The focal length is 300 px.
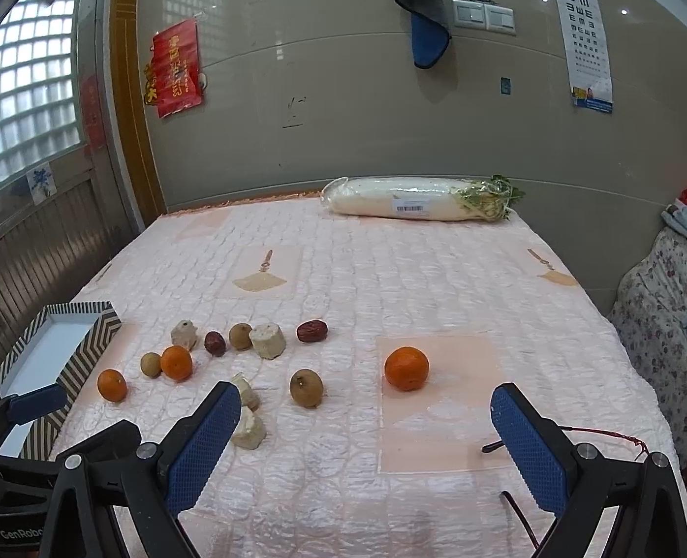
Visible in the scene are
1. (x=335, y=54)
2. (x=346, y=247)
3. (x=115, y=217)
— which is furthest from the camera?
(x=115, y=217)

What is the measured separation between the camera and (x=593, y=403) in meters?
0.17

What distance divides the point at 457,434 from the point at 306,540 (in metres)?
0.13

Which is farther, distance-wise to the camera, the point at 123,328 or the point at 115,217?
the point at 115,217

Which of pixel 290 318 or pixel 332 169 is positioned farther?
pixel 332 169

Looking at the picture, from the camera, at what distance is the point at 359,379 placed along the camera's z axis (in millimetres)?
240

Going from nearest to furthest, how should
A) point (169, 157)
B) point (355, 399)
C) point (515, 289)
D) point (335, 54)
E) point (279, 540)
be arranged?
1. point (279, 540)
2. point (355, 399)
3. point (515, 289)
4. point (335, 54)
5. point (169, 157)

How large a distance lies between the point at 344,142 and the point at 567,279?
0.62m

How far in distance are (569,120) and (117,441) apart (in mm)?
1055

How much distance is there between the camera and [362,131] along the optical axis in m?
0.72

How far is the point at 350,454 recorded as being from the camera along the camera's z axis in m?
0.18

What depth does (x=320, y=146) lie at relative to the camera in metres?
0.74

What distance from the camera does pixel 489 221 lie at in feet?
1.51

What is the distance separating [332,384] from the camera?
238 millimetres

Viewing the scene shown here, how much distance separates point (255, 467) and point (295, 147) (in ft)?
2.46

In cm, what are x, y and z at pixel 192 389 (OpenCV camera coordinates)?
(-14.1, 9.9, 24.1)

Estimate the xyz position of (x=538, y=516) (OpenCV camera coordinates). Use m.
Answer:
(0.121, 0.147, 0.115)

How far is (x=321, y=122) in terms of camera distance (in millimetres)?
709

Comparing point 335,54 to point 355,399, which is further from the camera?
point 335,54

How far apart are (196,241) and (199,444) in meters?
0.52

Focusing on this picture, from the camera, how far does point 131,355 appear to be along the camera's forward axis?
282mm

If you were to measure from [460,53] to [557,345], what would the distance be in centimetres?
72.8

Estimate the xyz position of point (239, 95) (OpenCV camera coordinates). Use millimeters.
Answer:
(-283, -494, 673)
